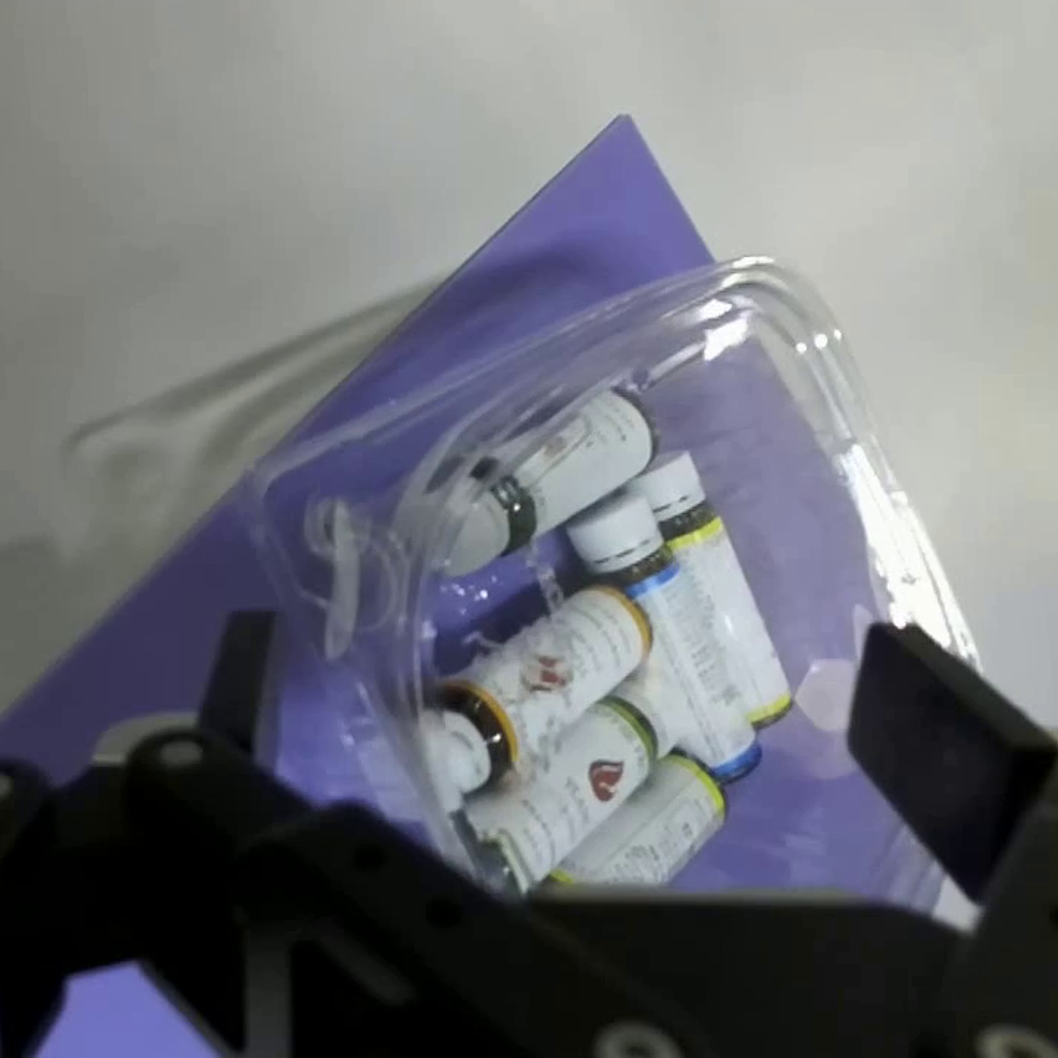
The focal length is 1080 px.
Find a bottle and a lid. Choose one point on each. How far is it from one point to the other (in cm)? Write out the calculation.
Bottle: pixel (697, 538), depth ≈ 27.9 cm
Lid: pixel (612, 531), depth ≈ 26.4 cm
Difference in the image plane ≈ 2.5 cm
Depth difference = 27.9 - 26.4 = 1.5 cm
Total distance = sqrt(difference in the image plane^2 + depth difference^2) = sqrt(2.5^2 + 1.5^2) = 2.9 cm
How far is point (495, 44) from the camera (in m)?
0.31
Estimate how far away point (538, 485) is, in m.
0.25
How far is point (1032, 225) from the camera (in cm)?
55.7
